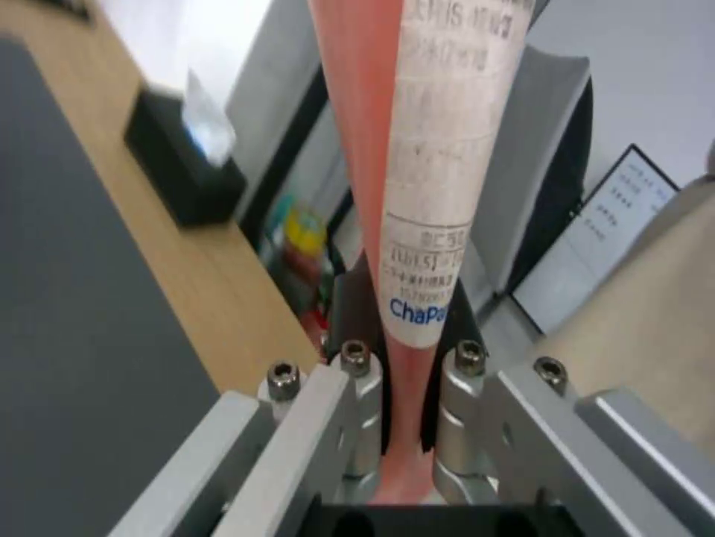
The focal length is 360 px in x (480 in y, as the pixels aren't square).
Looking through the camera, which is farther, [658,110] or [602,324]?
[658,110]

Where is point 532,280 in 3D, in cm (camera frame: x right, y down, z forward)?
(120.2, 6.4, 248.1)

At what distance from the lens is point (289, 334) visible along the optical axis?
0.69 meters

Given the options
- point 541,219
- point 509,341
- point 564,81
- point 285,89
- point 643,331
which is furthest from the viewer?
point 509,341

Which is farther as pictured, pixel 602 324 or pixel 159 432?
pixel 602 324

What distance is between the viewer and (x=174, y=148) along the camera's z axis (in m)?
0.64

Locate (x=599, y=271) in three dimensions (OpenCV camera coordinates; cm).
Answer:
(151.4, 1.6, 224.2)

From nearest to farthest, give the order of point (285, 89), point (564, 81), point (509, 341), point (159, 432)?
point (159, 432), point (285, 89), point (564, 81), point (509, 341)

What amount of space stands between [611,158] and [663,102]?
0.33 meters

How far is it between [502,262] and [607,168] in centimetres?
125.5

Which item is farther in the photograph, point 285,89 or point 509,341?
point 509,341

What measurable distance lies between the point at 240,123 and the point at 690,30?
2.53 m

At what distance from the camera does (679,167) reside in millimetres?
2077

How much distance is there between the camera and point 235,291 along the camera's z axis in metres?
0.65

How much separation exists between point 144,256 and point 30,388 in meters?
0.21

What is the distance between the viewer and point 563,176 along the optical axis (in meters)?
1.43

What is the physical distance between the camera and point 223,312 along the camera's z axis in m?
0.60

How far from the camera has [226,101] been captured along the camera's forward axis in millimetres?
827

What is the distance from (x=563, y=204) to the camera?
1542mm

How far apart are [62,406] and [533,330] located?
9.115 feet

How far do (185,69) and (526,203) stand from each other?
1.21 m

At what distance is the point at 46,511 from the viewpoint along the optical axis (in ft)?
1.11

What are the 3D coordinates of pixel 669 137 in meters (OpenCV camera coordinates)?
(1.816, -0.570, 2.088)
